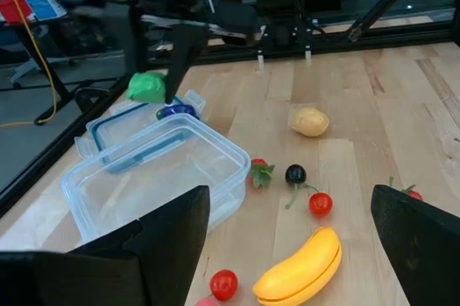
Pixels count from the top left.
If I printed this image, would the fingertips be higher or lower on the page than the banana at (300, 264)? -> higher
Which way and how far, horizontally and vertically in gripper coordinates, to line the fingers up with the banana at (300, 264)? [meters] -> 0.024 m right / 0.114 m down
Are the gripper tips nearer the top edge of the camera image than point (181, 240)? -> yes
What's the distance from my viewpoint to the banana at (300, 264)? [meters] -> 0.237 m
